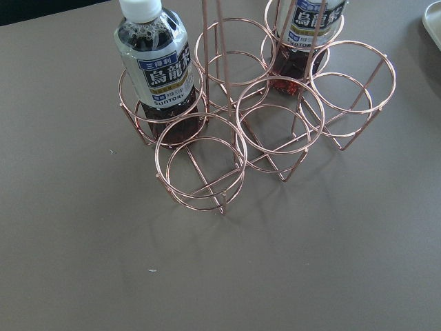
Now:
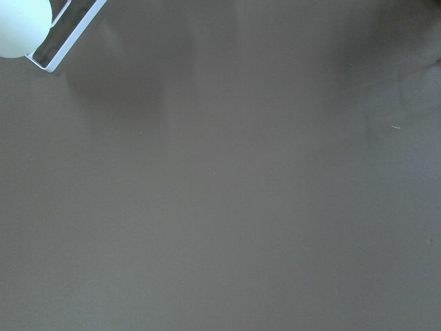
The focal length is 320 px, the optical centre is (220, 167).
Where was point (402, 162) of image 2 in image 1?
[165, 305]
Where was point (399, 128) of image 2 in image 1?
[156, 270]
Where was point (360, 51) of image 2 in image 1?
[110, 205]
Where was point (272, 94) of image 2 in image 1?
[30, 261]
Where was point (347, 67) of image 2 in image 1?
[100, 221]
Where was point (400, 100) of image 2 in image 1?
[153, 242]
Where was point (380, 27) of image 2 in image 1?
[125, 181]
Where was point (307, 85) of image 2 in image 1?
[63, 246]
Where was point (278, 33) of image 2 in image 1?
[34, 204]
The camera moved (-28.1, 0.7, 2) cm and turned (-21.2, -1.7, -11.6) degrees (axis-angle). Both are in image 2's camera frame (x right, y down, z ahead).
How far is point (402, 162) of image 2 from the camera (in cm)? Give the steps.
Match in image 1: (165, 305)
Lens distortion: small
Without the rotation = (165, 305) rotated by (21.2, 1.7, 11.6) degrees = (166, 168)
Disparity in x = 166 - 402 = -236 px
Pixels from centre = 166 - 220 = -54 px
Depth = (focal length * move right - pixels from centre * move ahead) / disparity = (320 * (-28.1) - (-54) * 2) / (-236) = (-8992 - (-108)) / (-236) = -8884 / (-236) = 37.6 cm
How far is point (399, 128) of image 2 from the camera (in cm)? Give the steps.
Match in image 1: (156, 270)
Lens distortion: small
Without the rotation = (156, 270) rotated by (21.2, 1.7, 11.6) degrees = (161, 136)
Disparity in x = 161 - 399 = -238 px
Pixels from centre = 161 - 220 = -59 px
Depth = (focal length * move right - pixels from centre * move ahead) / disparity = (320 * (-28.1) - (-59) * 2) / (-238) = (-8992 - (-118)) / (-238) = -8874 / (-238) = 37.3 cm
